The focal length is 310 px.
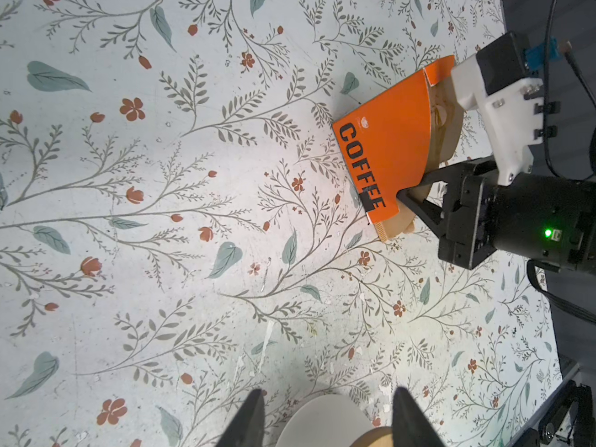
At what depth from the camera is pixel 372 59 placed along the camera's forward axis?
364 millimetres

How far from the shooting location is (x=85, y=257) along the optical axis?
0.730 ft

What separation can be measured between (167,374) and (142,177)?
0.139 meters

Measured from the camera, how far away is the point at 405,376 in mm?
346

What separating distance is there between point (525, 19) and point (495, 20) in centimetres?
11.1

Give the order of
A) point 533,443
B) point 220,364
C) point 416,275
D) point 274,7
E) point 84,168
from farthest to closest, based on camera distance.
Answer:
point 533,443 → point 416,275 → point 274,7 → point 220,364 → point 84,168

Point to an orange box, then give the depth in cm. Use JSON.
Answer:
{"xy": [386, 146], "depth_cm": 28.0}

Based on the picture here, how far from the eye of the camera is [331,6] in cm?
34.2

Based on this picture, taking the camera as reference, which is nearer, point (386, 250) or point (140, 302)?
point (140, 302)

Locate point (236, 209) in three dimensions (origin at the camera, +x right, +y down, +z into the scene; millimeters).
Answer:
(-51, -11, 273)

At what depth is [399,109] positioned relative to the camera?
0.255 m

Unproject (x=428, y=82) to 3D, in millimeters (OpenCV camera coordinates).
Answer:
(102, -102, 231)

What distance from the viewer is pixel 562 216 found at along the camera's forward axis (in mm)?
180

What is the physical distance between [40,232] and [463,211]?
280mm

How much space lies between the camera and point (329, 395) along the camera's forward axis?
11.23 inches

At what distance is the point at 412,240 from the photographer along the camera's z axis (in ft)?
1.218

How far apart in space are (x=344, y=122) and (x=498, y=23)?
438 millimetres

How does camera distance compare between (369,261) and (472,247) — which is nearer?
(472,247)
